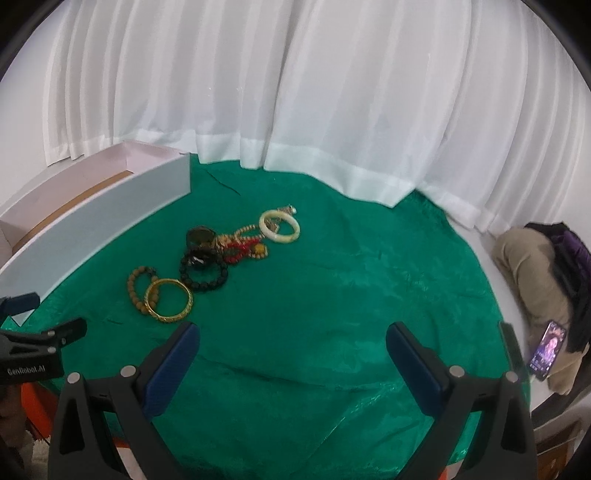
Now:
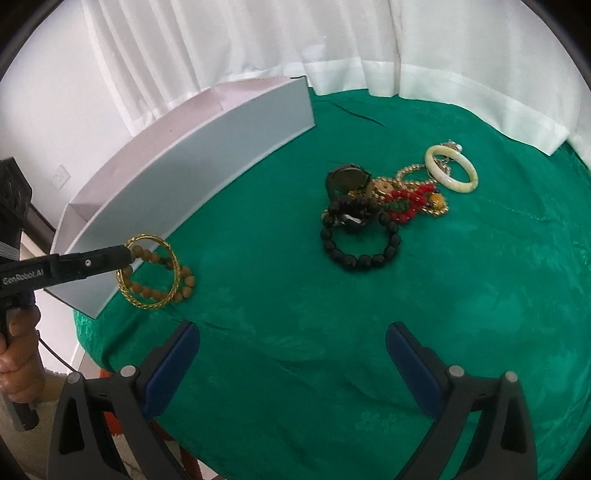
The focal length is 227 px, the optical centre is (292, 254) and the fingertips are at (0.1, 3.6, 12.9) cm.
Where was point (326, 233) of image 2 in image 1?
[182, 268]
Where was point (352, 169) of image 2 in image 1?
[203, 229]
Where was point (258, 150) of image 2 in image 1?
[147, 209]
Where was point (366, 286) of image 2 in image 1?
[203, 300]
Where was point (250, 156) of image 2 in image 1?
[141, 212]
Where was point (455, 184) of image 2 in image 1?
[277, 238]
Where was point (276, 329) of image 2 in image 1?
[150, 323]
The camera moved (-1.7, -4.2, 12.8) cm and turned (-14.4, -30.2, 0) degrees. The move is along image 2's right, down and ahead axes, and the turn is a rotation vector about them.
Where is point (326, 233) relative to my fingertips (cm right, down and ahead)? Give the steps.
Same point in image 1: (182, 268)
Lens distortion: too large to triangulate
Estimated depth ≈ 20.3 cm
Right of the camera = (x - centre x) · depth / focal length = (326 - 292) · 20.3 / 227 = 3.0 cm
Down from the camera = (y - centre y) · depth / focal length = (233 - 254) · 20.3 / 227 = -1.9 cm
From the fingertips = (right, down, depth) - fingertips = (3.0, -1.9, 20.3) - (0.1, 3.6, 12.9) = (2.9, -5.5, 7.4) cm
If I closed now, would that point be between the fingertips? no
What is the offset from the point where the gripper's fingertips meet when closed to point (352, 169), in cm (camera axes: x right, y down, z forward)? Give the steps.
Same point in image 1: (203, 229)
Lens distortion: too large to triangulate
Estimated depth ≈ 21.1 cm
Right of the camera ≈ 6.0 cm
Down from the camera ≈ -8.5 cm
From the fingertips = (right, down, depth) - fingertips = (6.0, -8.5, 21.1) - (0.1, 3.6, 12.9) = (5.9, -12.1, 8.2) cm
If I closed now, would that point be between the fingertips? no
